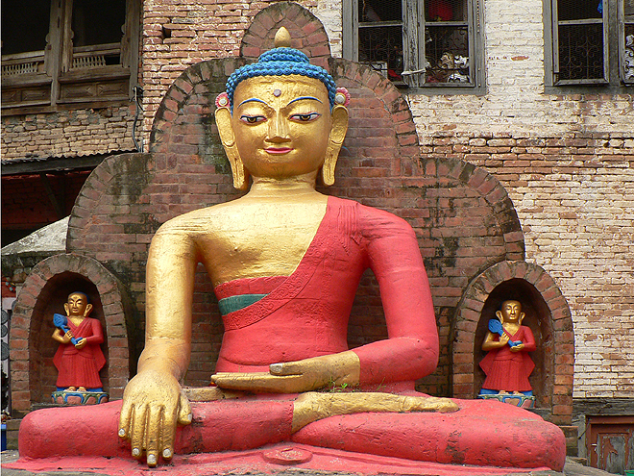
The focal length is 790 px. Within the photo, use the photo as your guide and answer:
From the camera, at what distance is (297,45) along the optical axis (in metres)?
6.25

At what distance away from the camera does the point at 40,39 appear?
13273 mm

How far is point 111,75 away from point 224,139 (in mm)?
6870

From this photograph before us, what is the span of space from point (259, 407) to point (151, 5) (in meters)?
5.96

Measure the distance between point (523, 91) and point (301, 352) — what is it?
5385mm

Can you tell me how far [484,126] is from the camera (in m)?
8.98

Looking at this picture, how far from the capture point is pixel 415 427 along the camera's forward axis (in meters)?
4.11

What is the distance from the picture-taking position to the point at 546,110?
29.5 feet

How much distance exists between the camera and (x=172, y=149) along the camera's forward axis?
19.9 feet

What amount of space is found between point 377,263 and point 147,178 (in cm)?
204

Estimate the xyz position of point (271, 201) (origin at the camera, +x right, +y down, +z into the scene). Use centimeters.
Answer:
(-31, -25, 529)

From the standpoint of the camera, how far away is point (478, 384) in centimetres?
566

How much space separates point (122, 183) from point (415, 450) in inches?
124

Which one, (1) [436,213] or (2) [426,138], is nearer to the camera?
(1) [436,213]

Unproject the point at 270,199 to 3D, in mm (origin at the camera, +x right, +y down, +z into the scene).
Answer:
(-315, -260, 5328)

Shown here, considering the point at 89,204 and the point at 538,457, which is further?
the point at 89,204

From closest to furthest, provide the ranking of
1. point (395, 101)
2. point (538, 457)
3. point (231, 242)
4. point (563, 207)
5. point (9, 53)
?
point (538, 457) → point (231, 242) → point (395, 101) → point (563, 207) → point (9, 53)

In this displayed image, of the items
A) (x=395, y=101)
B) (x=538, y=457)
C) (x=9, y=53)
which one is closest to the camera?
(x=538, y=457)

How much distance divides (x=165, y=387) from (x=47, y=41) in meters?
9.74

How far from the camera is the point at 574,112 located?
900 centimetres

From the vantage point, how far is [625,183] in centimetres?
895

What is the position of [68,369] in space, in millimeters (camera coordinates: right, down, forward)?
(-1775, 941, 5625)

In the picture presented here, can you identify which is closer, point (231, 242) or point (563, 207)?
point (231, 242)
